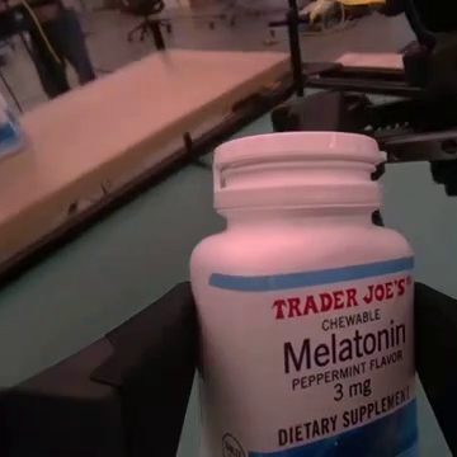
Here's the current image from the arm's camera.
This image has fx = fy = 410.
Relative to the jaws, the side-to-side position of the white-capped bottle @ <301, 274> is 0.3 cm left.
